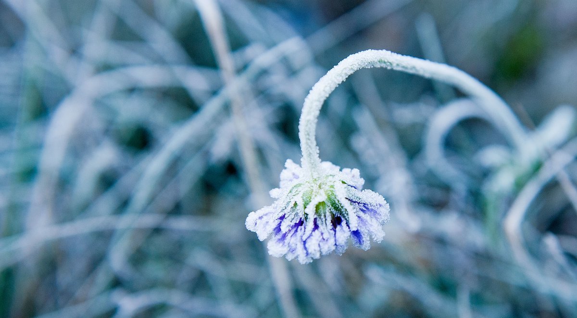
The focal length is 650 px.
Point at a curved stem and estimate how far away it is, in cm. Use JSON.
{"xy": [406, 67], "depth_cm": 12.9}
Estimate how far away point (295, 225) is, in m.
0.129
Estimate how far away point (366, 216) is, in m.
0.128
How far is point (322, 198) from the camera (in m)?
0.126
